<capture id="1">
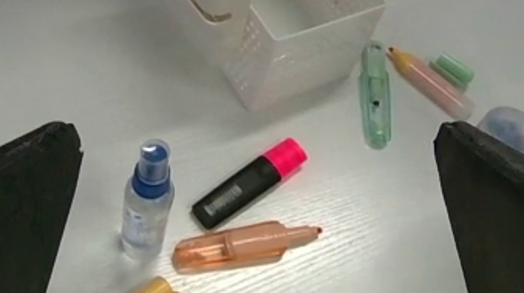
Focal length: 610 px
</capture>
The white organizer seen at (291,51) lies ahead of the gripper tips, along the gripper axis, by 24.3 centimetres.
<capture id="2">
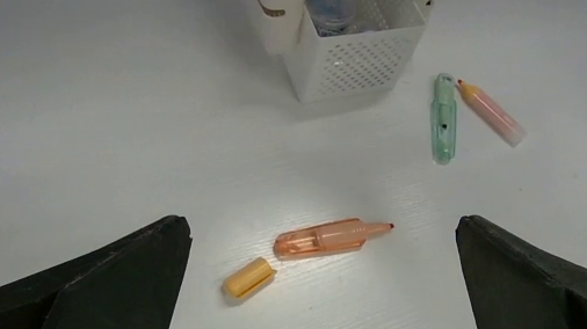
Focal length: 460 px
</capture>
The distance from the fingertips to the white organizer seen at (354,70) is 33.9 centimetres.
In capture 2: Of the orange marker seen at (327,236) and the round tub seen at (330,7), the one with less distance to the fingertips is the orange marker.
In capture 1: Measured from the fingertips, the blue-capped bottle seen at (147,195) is 23.8 centimetres away.
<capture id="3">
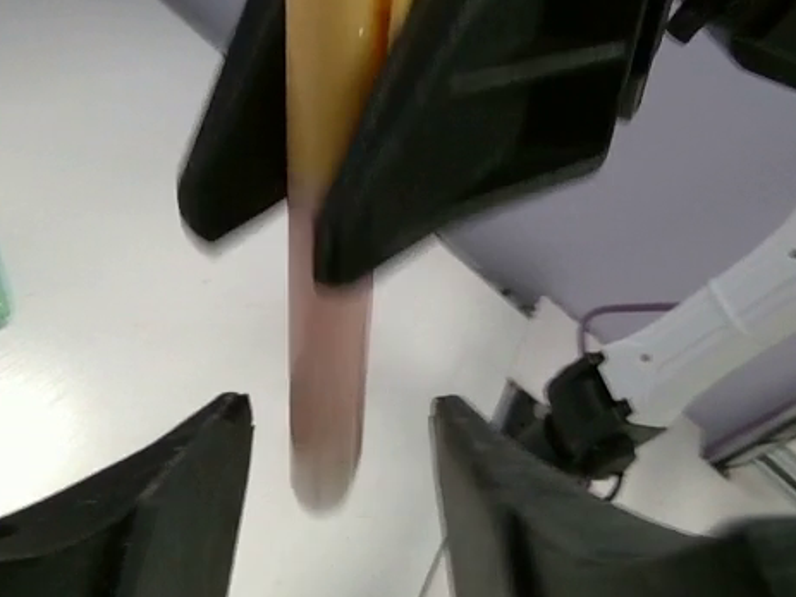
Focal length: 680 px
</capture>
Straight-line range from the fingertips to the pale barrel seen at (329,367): 2.4 centimetres.
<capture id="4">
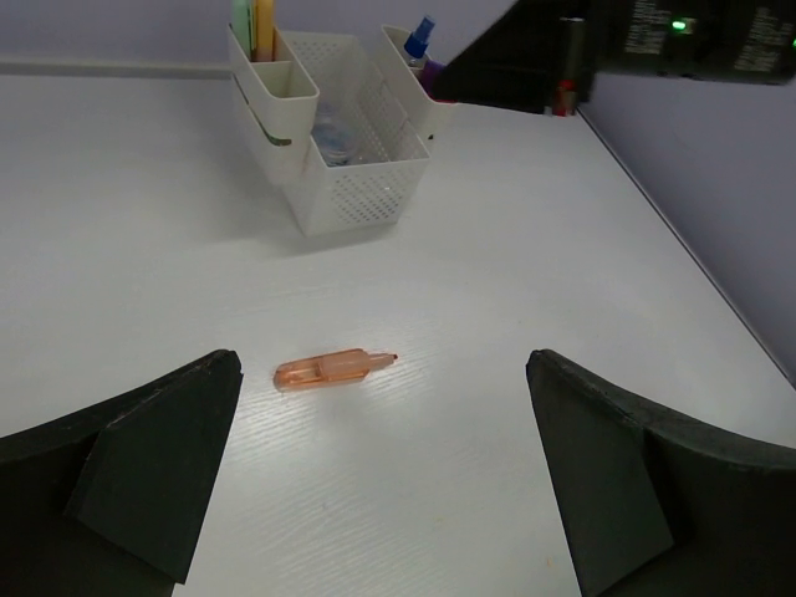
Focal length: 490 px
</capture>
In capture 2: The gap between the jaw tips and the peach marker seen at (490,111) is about 43.9 centimetres.
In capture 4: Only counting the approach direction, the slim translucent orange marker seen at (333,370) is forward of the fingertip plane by 14.5 centimetres.
